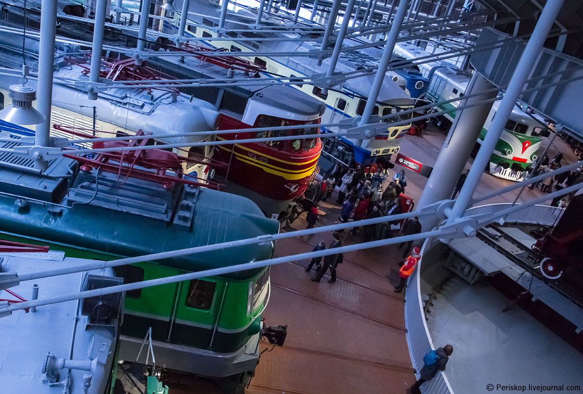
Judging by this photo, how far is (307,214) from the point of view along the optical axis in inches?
554

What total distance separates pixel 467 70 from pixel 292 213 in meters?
21.2

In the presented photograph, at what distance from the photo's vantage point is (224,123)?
1312cm

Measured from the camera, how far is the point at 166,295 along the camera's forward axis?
7.06 m

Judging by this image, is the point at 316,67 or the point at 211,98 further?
the point at 316,67

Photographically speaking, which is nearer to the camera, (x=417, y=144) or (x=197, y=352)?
(x=197, y=352)

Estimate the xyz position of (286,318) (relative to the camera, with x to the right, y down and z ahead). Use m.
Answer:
(-0.10, 2.56, 10.59)

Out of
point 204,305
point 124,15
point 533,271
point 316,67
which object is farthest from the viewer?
point 124,15

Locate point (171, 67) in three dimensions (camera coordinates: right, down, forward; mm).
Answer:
(-3251, -3525, 13602)

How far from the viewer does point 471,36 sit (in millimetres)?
22266

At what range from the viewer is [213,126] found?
37.0 feet

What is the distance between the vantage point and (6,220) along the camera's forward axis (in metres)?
6.44

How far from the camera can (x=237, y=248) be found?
7219 millimetres

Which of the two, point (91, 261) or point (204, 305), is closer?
point (91, 261)

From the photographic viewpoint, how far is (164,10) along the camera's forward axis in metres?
30.2

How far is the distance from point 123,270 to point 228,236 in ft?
4.98

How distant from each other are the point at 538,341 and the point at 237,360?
343 inches

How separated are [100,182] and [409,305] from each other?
7.70 meters

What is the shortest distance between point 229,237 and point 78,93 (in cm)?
573

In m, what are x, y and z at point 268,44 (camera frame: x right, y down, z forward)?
(-0.94, -6.22, 20.41)

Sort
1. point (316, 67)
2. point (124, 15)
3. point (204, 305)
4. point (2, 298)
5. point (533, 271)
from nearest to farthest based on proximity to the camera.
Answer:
point (2, 298) → point (204, 305) → point (533, 271) → point (316, 67) → point (124, 15)

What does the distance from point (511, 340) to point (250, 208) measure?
325 inches

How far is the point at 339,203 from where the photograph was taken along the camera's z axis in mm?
16594
